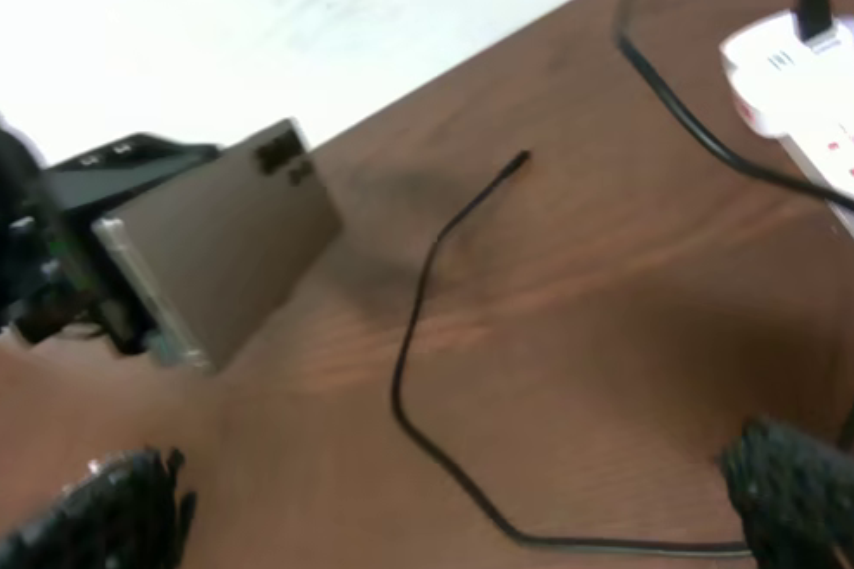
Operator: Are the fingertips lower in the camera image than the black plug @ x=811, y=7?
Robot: yes
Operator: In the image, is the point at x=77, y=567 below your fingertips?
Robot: yes
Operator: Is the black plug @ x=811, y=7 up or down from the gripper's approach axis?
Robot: up
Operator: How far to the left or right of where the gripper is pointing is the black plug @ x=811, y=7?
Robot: right by 19.7 centimeters
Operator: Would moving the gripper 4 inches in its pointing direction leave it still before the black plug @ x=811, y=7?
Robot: yes
